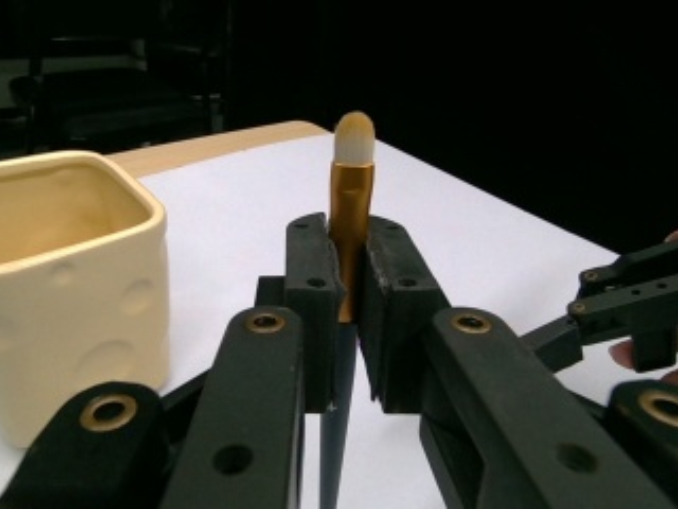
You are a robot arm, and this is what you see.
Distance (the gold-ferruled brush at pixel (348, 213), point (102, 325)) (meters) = 0.135
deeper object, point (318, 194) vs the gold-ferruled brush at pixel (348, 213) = point (318, 194)
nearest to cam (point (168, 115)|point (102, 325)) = point (102, 325)
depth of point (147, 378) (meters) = 0.223
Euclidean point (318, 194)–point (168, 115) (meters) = 0.867
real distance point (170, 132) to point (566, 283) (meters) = 1.047
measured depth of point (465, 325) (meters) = 0.077
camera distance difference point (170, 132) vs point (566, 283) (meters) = 0.758
